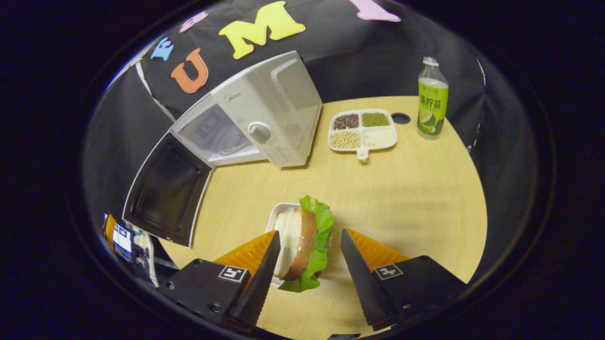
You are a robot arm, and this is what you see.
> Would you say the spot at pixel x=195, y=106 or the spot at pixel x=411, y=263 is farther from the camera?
the spot at pixel x=195, y=106
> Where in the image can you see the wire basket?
no wire basket in view
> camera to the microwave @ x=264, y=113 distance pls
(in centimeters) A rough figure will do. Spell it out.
twenty-one centimetres
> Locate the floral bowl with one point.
no floral bowl in view
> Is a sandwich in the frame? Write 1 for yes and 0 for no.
1
